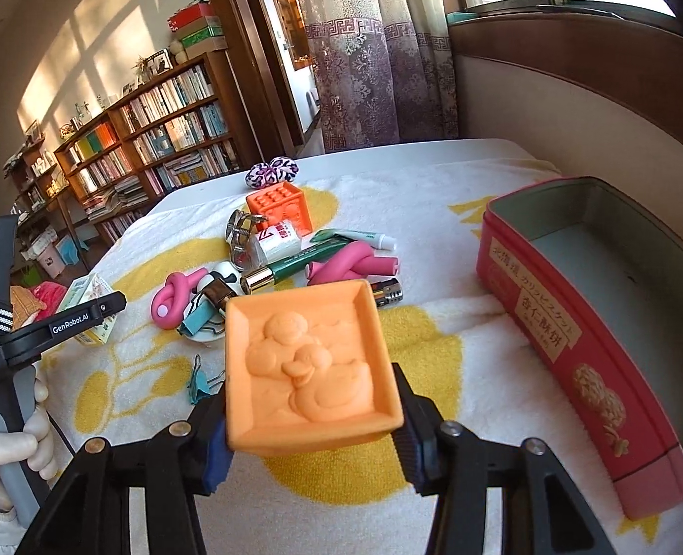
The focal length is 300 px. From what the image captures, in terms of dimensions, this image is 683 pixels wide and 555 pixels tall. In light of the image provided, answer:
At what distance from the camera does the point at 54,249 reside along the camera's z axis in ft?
6.617

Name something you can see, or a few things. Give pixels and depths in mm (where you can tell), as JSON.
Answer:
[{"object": "orange cube", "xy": [281, 207], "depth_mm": 310}, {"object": "teal binder clip", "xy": [202, 383], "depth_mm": 195}, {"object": "green tube", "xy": [306, 259]}, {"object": "open red tin", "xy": [562, 311], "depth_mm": 139}, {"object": "duck relief", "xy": [311, 360], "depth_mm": 90}]

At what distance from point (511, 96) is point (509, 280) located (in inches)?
22.52

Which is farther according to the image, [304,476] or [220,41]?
[220,41]

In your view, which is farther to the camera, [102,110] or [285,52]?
[285,52]

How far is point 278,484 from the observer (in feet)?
0.457

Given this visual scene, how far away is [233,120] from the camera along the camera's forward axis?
1.464 metres

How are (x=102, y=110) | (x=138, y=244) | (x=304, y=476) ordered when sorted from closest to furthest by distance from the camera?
(x=304, y=476)
(x=138, y=244)
(x=102, y=110)

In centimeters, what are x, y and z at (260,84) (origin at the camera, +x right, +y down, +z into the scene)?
(-44.2, -113.2, 146.6)

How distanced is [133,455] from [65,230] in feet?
11.105

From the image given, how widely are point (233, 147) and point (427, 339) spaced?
1751 millimetres

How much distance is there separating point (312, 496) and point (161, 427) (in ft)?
0.404

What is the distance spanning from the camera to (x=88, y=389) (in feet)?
0.678

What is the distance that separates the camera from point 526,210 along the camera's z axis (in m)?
0.220

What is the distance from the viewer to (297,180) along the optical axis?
495 millimetres

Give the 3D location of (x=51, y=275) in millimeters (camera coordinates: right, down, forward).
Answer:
(-2858, -69, 1984)

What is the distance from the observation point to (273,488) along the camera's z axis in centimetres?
13.8

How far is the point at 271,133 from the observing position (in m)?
1.688
